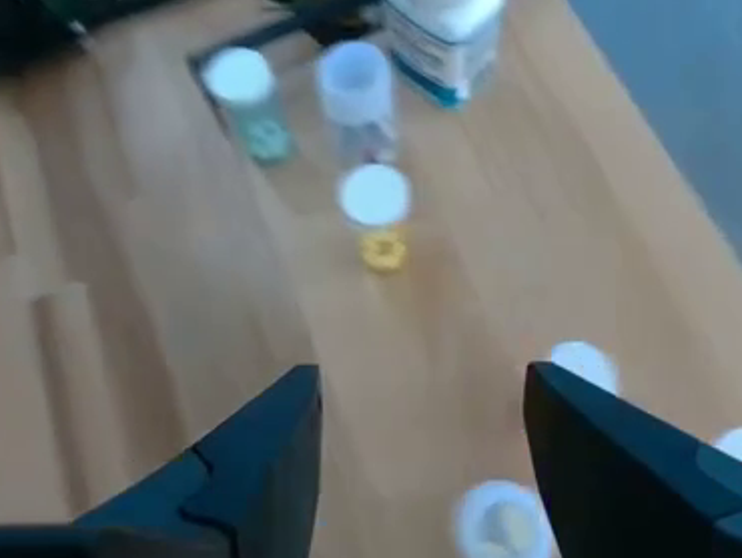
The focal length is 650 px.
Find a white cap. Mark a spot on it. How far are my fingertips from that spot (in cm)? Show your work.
Where the fingertips would meet: pixel (434, 390), depth ≈ 10.9 cm
White cap: pixel (235, 73), depth ≈ 27.7 cm
Forward = object depth − fingertip depth = 27.7 − 10.9 = 16.8 cm
Right of the fingertips ≈ -6.9 cm
Down from the fingertips ≈ -10.7 cm
Distance = √(forward² + right² + down²) = √(16.8² + (-6.9)² + (-10.7)²) = 21.1 cm
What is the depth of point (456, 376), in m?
0.291
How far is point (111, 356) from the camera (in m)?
0.458
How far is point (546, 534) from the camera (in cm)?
21.0
